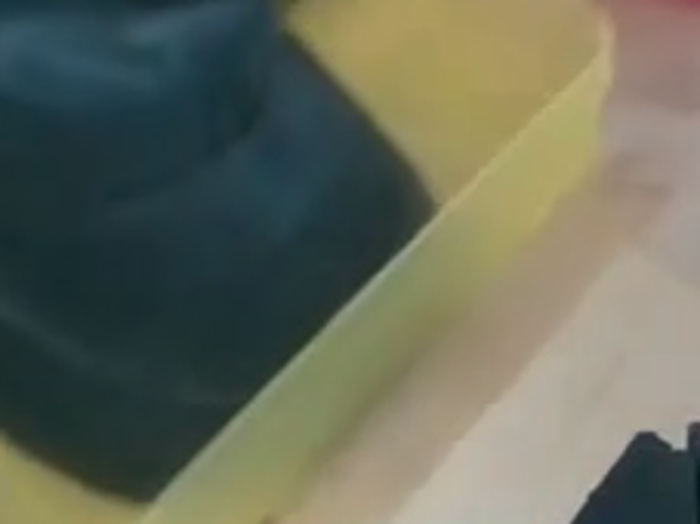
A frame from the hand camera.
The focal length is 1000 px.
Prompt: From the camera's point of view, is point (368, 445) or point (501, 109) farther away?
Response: Of the pair point (501, 109) and point (368, 445), the one farther out is point (501, 109).

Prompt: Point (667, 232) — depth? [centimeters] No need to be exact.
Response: The estimated depth of point (667, 232) from the camera is 37 cm.

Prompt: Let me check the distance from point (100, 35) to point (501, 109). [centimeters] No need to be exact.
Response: Going straight from point (100, 35) to point (501, 109) covers 17 cm.

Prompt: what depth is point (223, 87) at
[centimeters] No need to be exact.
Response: The picture puts point (223, 87) at a depth of 33 cm.

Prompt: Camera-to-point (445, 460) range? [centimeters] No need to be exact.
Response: Relative to the camera, point (445, 460) sits at a depth of 35 cm.

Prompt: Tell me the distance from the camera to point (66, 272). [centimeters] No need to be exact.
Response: From the viewpoint of this photo, point (66, 272) is 33 cm away.

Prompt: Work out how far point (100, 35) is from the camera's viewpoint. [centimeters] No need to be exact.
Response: Seen from the camera, point (100, 35) lies at a depth of 33 cm.

